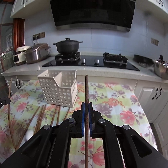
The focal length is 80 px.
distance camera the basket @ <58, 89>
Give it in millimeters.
294 mm
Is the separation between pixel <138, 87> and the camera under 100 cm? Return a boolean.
true
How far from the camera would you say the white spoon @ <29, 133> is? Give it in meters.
0.193 m
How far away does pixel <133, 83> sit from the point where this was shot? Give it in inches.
19.6 in
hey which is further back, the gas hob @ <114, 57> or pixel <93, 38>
pixel <93, 38>
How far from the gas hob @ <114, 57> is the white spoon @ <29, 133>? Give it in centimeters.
75.7 cm
